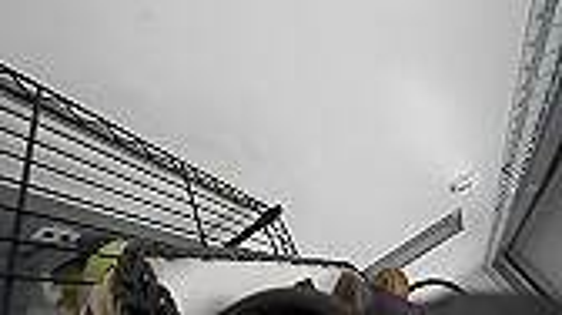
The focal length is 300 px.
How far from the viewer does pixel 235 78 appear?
51.9 centimetres

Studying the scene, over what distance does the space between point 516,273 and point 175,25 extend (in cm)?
309.4

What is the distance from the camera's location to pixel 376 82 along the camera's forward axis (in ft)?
2.138

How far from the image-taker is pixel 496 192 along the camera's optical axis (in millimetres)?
1442

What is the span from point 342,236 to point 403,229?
35.6 centimetres

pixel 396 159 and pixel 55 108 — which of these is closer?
pixel 55 108

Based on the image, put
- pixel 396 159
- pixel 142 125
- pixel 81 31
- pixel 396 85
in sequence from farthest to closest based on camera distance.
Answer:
pixel 396 159 → pixel 396 85 → pixel 142 125 → pixel 81 31

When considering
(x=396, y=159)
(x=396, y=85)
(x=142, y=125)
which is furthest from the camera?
(x=396, y=159)

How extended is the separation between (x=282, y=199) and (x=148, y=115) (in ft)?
1.436

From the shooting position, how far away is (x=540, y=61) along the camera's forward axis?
2.487 feet

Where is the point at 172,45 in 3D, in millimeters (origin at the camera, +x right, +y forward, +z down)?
(-154, 440, -178)

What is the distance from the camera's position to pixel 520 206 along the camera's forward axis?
158.0 centimetres

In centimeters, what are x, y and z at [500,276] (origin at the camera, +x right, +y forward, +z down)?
(187.2, 249.7, 92.6)

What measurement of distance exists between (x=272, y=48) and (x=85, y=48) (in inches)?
10.79

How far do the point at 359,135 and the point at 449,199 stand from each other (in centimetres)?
76.3

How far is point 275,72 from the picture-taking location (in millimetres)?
541

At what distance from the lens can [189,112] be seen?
53.0cm

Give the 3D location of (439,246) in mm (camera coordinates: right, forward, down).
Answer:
(930, 1704, 458)

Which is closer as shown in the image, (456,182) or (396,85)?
(396,85)

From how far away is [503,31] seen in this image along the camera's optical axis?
68.9 centimetres

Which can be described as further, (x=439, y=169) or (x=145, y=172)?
(x=439, y=169)

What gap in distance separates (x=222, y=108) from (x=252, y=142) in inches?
4.46

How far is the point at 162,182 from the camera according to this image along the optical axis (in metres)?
0.610
